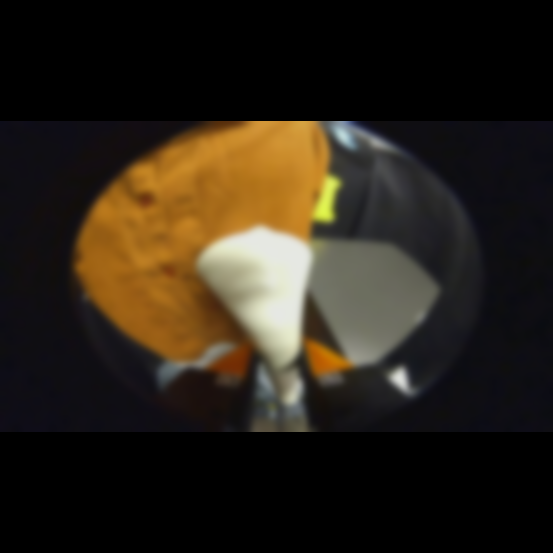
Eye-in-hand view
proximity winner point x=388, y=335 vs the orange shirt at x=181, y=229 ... The orange shirt at x=181, y=229
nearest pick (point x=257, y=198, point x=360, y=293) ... Point x=257, y=198
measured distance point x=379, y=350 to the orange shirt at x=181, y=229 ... 0.29 meters
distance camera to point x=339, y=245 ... 0.31 meters
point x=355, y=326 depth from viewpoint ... 0.17 meters
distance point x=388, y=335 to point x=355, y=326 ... 0.07 meters
